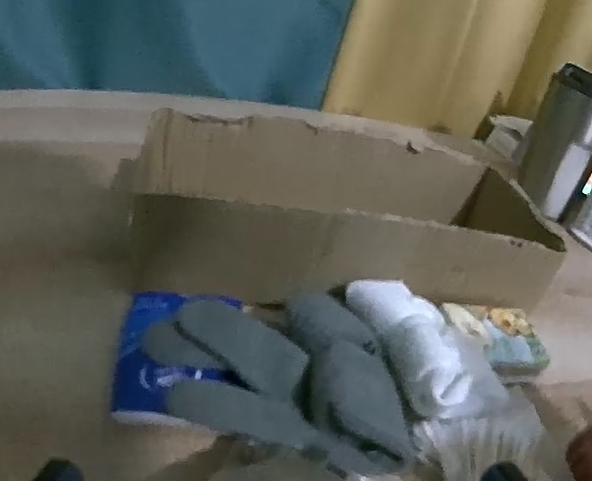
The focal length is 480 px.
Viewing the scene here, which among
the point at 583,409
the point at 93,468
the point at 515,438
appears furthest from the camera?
the point at 583,409

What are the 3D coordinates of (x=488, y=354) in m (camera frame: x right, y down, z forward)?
(0.106, 0.059, 0.240)

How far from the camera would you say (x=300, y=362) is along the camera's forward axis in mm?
195

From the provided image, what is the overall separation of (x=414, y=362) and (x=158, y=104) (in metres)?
0.433

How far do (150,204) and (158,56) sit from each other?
38.5cm

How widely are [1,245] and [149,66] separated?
34.0 cm

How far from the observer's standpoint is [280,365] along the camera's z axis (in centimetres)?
19.1

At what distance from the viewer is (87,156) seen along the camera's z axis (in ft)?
1.238

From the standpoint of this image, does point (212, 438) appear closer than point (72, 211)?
Yes

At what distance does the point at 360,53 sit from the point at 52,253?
0.447 meters

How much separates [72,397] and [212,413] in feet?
0.236

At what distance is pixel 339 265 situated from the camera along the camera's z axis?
24.9cm

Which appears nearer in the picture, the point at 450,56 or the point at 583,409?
the point at 583,409

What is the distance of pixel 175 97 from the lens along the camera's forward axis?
0.549 meters

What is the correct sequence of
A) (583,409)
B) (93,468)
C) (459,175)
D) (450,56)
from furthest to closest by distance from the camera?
(450,56)
(459,175)
(583,409)
(93,468)

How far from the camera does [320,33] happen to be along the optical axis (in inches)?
21.44

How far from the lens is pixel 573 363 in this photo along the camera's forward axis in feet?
0.943

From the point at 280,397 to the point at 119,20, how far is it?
481mm

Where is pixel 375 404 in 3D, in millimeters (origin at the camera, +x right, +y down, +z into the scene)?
(31, 63, 175)

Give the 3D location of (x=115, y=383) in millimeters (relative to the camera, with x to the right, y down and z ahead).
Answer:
(-76, 58, 183)

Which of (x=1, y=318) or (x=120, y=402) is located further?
(x=1, y=318)

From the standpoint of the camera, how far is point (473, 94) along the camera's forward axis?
2.090ft

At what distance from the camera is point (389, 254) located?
247 millimetres
